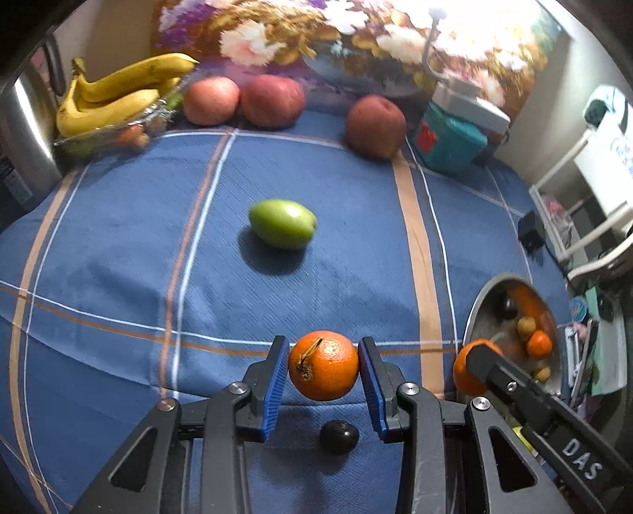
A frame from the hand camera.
<question>Does a 5.3 centimeters opening suffice to grasp the green fruit at x=282, y=223 across its width?</question>
<answer>yes</answer>
<question>Which is at less depth: the green fruit at x=282, y=223 or the teal box? Tell me briefly.</question>
<answer>The green fruit is in front.</answer>
<question>Please tell me whether the stem or the small dark fruit at x=338, y=436 is farther from the camera. Tell me briefly.</question>
<answer>Probably the small dark fruit.</answer>
<question>From the green fruit at x=282, y=223, how far is the stem at x=310, y=352? Tell me briefly.</question>
<answer>It comes to 9.8 centimeters.</answer>
